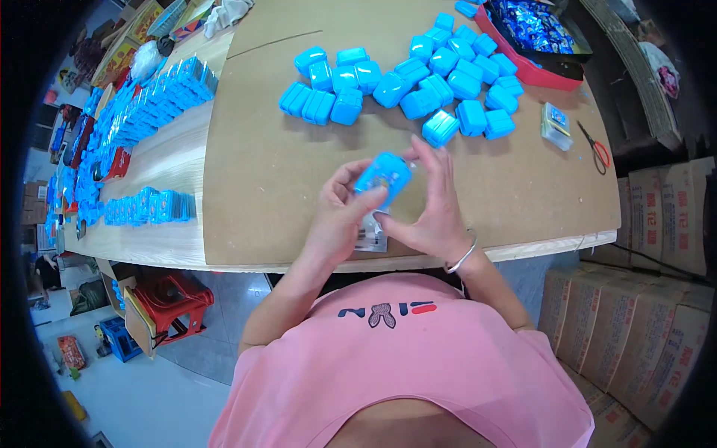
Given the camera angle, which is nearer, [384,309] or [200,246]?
[384,309]

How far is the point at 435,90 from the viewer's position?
1.100ft

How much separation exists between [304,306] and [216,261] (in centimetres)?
24.7

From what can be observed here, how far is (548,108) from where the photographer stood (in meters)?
0.344

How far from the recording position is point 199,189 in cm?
39.1

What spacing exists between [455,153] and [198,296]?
1.389 metres

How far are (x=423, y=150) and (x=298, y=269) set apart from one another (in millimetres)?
196

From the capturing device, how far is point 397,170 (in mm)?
240

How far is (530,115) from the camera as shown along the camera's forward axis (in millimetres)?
369

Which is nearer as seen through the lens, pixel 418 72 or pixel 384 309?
pixel 384 309

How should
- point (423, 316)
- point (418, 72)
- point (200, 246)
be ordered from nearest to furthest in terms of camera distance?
point (423, 316) → point (418, 72) → point (200, 246)

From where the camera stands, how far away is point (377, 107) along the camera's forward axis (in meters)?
0.381

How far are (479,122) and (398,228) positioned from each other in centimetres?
24.3

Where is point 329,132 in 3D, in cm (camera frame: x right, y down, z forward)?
(-7.6, -16.6, 37.5)

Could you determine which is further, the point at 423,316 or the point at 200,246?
the point at 200,246

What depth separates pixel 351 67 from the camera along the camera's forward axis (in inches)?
13.12

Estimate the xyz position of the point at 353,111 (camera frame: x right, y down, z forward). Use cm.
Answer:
(-3.1, -18.1, 32.9)

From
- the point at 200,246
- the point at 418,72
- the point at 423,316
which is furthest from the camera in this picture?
the point at 200,246

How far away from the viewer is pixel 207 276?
3.852ft

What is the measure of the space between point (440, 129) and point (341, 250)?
24.1cm

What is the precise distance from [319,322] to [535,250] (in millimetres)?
406

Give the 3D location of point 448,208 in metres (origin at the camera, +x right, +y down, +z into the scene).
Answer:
(0.079, -0.019, 0.234)

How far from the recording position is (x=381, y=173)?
0.241m
